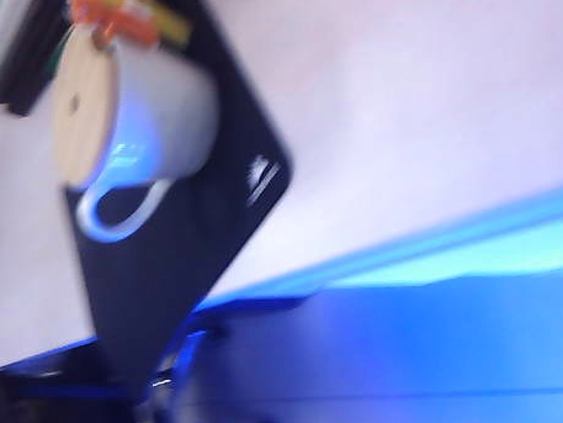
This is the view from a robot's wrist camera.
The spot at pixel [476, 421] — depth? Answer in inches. Roughly 41.6 inches
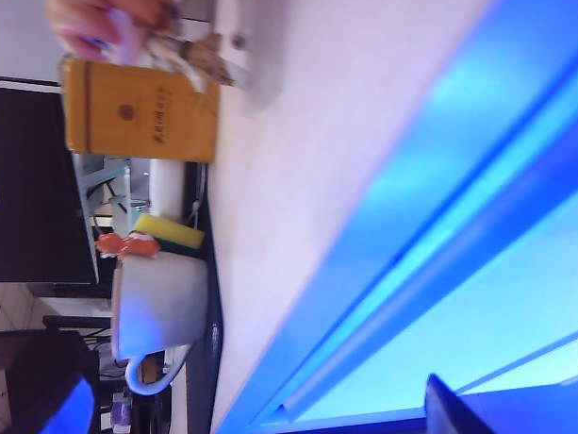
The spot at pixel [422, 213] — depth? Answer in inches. Roughly 4.6 inches
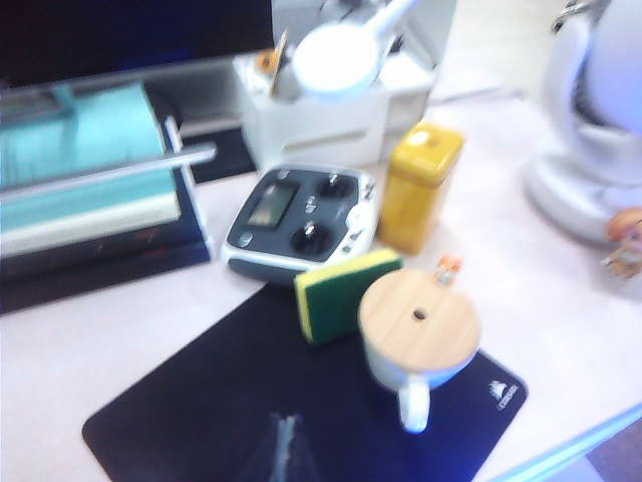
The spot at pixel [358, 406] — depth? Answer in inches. Roughly 16.5 inches
